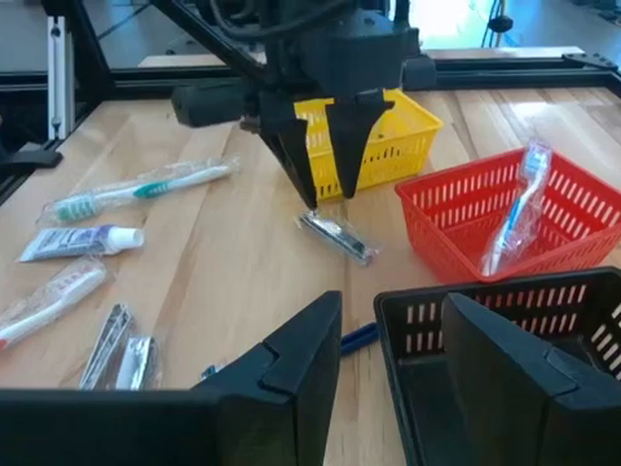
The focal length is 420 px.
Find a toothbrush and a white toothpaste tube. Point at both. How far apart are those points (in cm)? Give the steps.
Toothbrush: at (78, 207), depth ≈ 38.0 cm
White toothpaste tube: at (104, 240), depth ≈ 33.8 cm
Gap across the image ≈ 5.7 cm
Depth gap = 38.0 − 33.8 = 4.2 cm
Straight-line distance = √(gap across the image² + depth gap²) = √(5.7² + 4.2²) = 7.1 cm
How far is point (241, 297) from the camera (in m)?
0.312
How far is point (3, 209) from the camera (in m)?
0.396
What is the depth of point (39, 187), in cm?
42.5
